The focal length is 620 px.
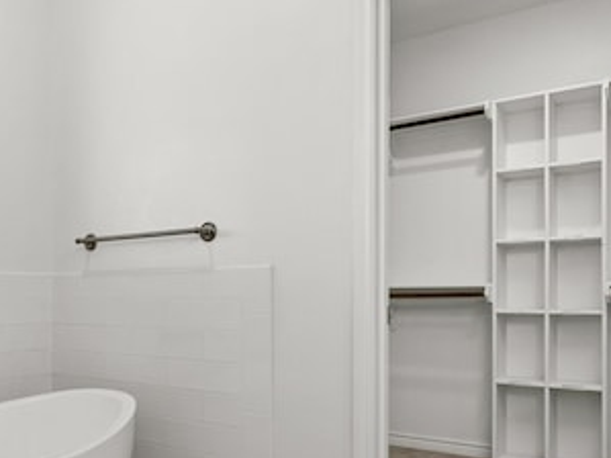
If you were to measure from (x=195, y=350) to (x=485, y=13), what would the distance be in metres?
2.78

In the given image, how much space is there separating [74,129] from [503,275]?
250cm

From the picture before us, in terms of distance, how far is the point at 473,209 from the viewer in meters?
3.94

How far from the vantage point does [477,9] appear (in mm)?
3888

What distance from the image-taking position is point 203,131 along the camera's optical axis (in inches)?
85.3

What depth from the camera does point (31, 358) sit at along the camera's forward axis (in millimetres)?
2316

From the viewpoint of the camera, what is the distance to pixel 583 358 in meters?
3.59

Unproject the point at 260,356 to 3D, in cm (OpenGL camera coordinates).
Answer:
(-15, -41, -197)

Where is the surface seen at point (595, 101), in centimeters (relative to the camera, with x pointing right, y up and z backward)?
(143, 63, -369)

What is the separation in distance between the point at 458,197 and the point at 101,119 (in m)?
2.31

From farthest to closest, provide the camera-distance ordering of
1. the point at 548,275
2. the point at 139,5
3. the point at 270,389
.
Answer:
the point at 548,275 → the point at 139,5 → the point at 270,389

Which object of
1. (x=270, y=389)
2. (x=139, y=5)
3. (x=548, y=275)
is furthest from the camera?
(x=548, y=275)

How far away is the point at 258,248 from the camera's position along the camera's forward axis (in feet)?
6.63

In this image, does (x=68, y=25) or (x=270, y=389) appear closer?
(x=270, y=389)

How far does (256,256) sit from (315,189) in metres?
0.28

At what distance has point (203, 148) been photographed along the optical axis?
2.16 meters

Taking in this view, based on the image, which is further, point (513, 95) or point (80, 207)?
point (513, 95)

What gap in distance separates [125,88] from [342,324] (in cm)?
123

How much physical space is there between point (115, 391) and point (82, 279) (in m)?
0.55

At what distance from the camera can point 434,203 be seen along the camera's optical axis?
4054mm

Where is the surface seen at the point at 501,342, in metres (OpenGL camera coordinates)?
(1.05, -0.65, -3.75)

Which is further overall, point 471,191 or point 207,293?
point 471,191

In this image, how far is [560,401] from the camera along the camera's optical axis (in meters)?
3.59
